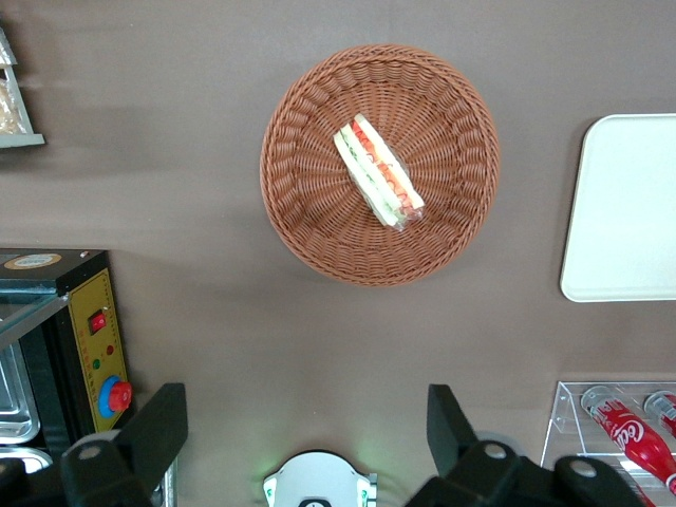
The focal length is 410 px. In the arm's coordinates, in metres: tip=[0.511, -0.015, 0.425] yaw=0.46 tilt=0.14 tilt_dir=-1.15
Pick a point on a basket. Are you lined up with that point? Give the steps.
Basket: at (424, 106)
Where the gripper would land: (331, 207)
Gap right in the image ≈ 0.119 m
Gap up in the image ≈ 0.130 m
Image right, in the arm's axes = (cos(yaw), sin(yaw)) = (cos(0.46), sin(0.46)) = (0.896, 0.444)
Image up, in the arm's axes = (-sin(yaw), cos(yaw)) = (-0.444, 0.896)
Move = gap right × image right + gap up × image up = 0.119 × (0.896, 0.444) + 0.130 × (-0.444, 0.896) = (0.049, 0.169) m
Goal = tip + move = (0.511, -0.015) + (0.049, 0.169) = (0.560, 0.154) m
Length of the move = √(0.049² + 0.169²) = 0.176 m
Lined up (within 0.02 m)? 0.176 ≥ 0.02, so no
